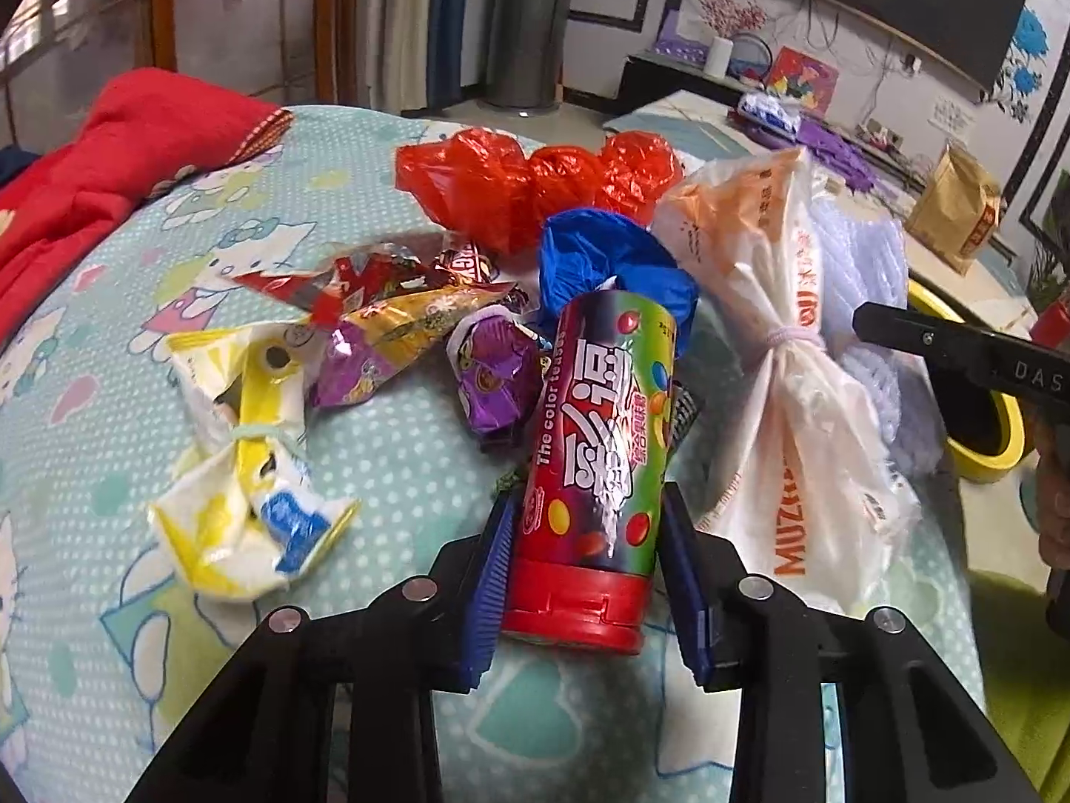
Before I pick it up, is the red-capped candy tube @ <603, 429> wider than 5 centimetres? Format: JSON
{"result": false}

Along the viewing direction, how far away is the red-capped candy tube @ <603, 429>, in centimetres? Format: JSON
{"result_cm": 10.4}

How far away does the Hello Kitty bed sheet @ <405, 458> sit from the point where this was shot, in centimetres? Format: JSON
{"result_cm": 13.8}

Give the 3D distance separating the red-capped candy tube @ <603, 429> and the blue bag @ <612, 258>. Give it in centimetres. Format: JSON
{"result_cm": 8.1}

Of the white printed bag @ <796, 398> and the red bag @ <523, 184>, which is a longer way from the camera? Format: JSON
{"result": "red bag"}

